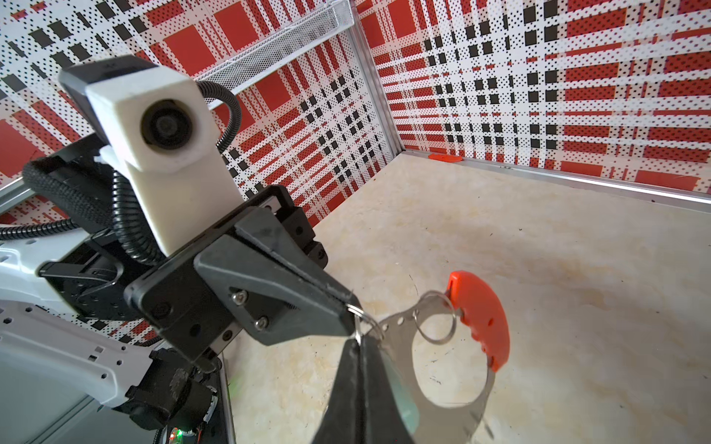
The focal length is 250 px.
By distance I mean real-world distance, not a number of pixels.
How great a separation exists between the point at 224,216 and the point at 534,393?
1.222ft

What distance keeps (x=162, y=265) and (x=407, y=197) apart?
22.98 inches

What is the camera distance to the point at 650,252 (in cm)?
34.0

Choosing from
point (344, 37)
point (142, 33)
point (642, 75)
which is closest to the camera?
point (642, 75)

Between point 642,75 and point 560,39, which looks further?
point 560,39

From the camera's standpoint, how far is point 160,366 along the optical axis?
0.375 meters

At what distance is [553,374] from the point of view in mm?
294

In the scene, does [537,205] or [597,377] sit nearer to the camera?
[597,377]

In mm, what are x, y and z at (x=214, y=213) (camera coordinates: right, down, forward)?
(-85, -2, 144)

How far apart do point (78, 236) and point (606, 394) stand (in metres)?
0.565

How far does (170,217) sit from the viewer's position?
0.124 m

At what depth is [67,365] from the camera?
1.008 ft

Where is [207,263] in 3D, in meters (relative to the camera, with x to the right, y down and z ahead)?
(-0.072, 0.021, 0.118)

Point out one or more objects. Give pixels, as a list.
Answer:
- keys (406, 407)

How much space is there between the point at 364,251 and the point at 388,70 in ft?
1.655

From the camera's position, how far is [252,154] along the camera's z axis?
2.194 feet

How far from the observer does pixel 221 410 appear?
0.437m

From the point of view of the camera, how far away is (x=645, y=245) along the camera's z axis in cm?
35.0
